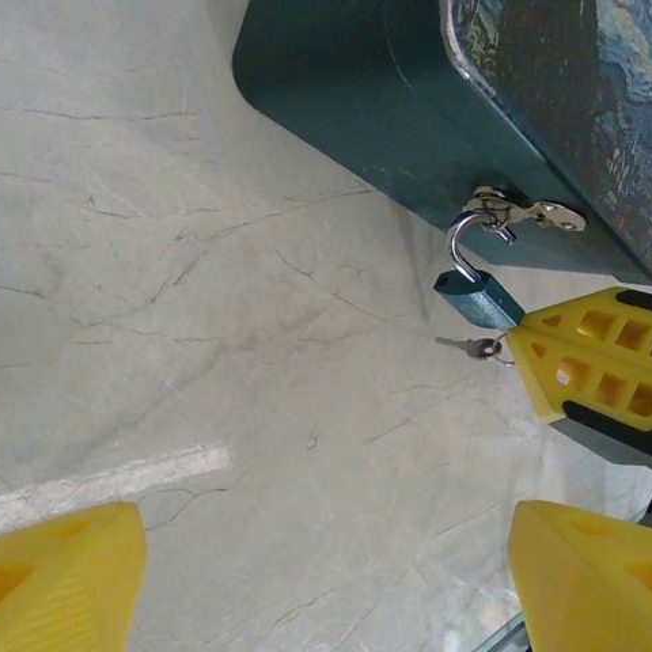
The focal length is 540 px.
Input: In the left-right direction, how far is the padlock seen at x=473, y=294 from the fingers?
Output: right by 0.052 metres
Input: In the left-right direction, how far is the box seen at x=439, y=109 from the fingers?
Output: right by 0.026 metres
Input: In the left-right direction, how far is the spare key seen at x=474, y=347 from the fingers?
Output: right by 0.074 metres
Input: distance camera the box seen at x=439, y=109
Output: ~0.120 metres
Input: From the fingertips, how far forward (along the gripper axis) is the padlock seen at x=473, y=294?
Output: ~0.104 metres
Input: How far should I advance the hand so its fingertips are level with the spare key seen at x=474, y=347?
Output: ~0.163 metres
